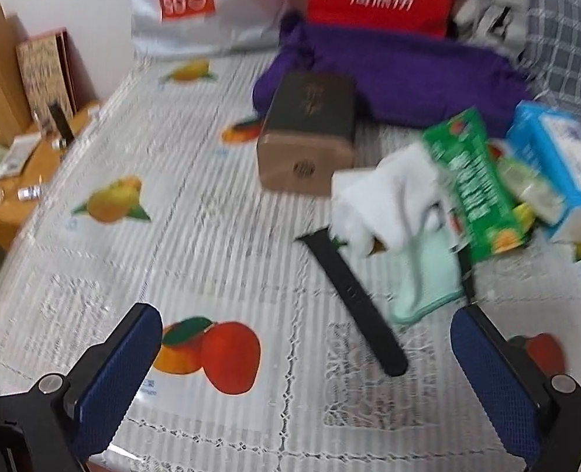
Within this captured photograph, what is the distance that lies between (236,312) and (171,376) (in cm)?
6.8

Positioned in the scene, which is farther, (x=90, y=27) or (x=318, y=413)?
(x=90, y=27)

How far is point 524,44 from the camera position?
0.406 metres

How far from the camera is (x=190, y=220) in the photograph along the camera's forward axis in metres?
0.313

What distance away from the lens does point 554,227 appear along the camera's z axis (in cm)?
28.0

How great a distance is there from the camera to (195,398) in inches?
8.82

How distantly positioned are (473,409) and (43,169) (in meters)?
0.804

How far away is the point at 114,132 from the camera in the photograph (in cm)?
39.3

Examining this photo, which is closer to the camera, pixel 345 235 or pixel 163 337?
pixel 163 337

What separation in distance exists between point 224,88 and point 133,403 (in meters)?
0.383

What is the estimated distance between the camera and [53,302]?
26.1cm

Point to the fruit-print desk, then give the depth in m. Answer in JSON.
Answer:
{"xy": [254, 268], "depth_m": 0.283}

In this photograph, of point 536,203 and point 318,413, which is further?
point 536,203

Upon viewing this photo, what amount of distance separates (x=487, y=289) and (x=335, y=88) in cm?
23.1

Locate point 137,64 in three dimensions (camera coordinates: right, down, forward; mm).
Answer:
(-252, -271, 498)

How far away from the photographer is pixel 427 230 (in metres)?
0.252

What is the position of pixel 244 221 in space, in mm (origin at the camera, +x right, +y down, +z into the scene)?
(-40, -12, 312)

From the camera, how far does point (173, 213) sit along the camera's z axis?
0.318 meters
